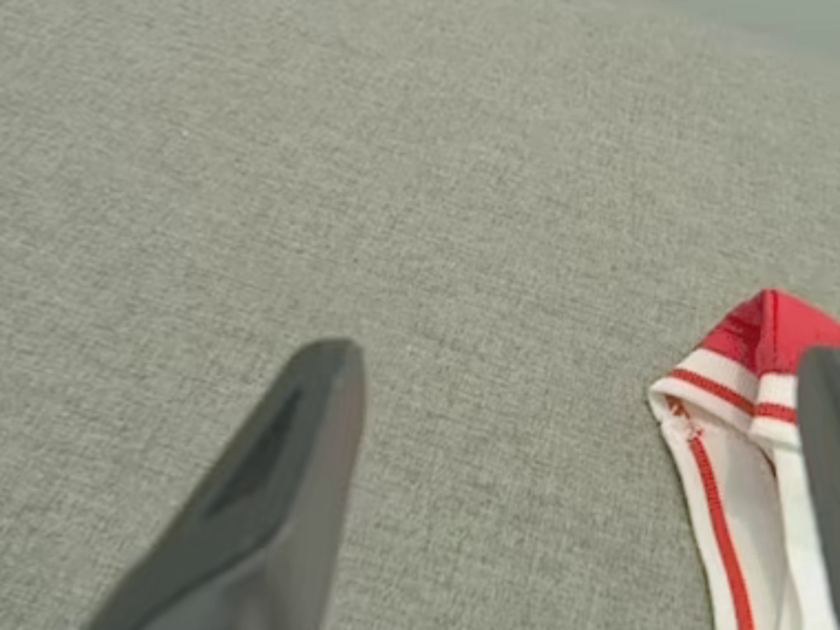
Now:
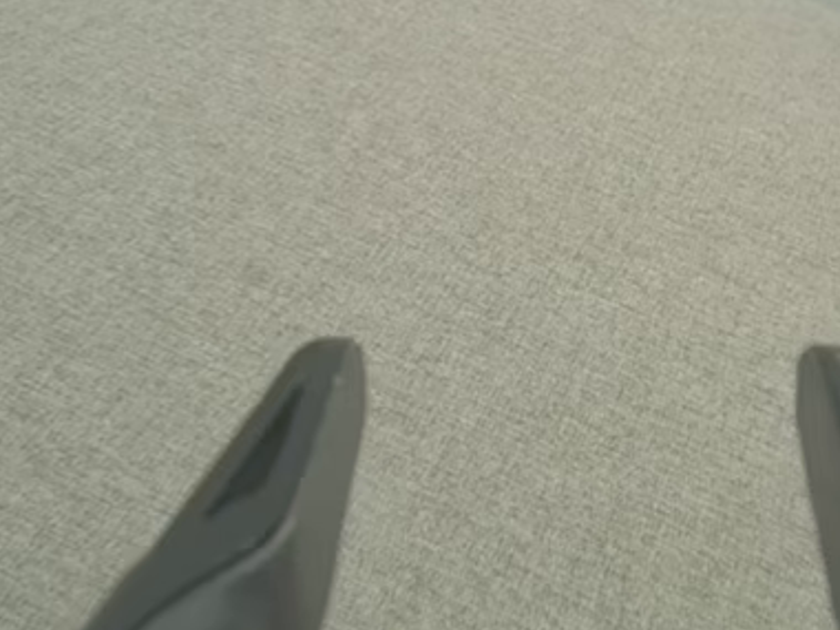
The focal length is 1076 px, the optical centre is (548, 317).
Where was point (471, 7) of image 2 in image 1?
[144, 21]
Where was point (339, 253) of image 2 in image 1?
out of view
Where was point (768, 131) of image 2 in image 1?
[502, 145]
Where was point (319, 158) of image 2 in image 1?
out of view
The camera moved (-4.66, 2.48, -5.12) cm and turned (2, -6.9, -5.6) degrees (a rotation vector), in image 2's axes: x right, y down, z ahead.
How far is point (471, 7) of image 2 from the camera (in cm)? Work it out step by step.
Match in image 1: (144, 21)
Lens distortion: small
With the camera's turn undone = (144, 21) rotated by (-2, 6.9, 5.6) degrees = (316, 40)
Disparity in x = 316 - 471 = -155 px
Pixels from centre = 316 - 548 = -232 px
Depth = (focal length · move right - pixels from centre · move ahead) / disparity = (1076 · (-4.66) - (-232) · (-5.12)) / (-155) = (-5014.16 - 1187.84) / (-155) = -6202 / (-155) = 40.0 cm
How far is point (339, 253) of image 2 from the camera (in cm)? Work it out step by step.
Match in image 1: out of view, so can't triangulate
Estimated depth ≈ 28.1 cm
